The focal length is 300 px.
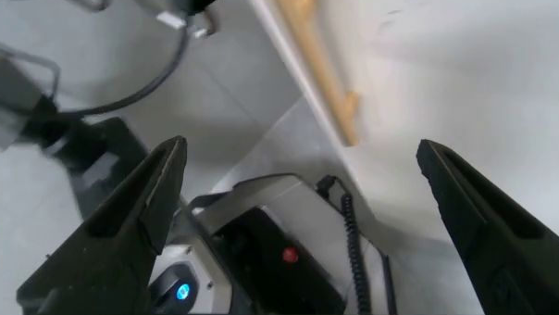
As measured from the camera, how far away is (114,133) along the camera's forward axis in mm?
662

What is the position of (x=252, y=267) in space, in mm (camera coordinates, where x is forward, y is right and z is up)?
(743, -66, -268)

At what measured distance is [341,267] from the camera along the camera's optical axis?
27.37 inches

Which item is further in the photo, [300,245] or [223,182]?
[223,182]

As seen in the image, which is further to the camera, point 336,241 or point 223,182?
point 223,182

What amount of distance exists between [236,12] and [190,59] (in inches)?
6.11

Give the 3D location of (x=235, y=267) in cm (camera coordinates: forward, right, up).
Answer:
(57.3, -8.2, -20.6)

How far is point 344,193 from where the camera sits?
0.768 m

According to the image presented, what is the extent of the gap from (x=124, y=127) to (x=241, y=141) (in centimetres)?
37.3

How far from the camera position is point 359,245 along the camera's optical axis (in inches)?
26.93

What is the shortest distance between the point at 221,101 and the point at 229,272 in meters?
0.481

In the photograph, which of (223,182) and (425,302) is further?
(223,182)

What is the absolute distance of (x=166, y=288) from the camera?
0.514 metres

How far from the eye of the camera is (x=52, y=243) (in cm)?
77.4

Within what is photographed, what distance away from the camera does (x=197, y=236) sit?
0.555m

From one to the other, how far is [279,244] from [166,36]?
0.536 m

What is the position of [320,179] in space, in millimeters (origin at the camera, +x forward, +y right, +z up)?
(847, 115, -61)

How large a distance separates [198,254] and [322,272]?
30.0cm

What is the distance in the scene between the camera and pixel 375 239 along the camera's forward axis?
28.41 inches

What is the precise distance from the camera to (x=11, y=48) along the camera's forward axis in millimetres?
534

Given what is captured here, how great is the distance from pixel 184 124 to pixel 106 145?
0.735ft
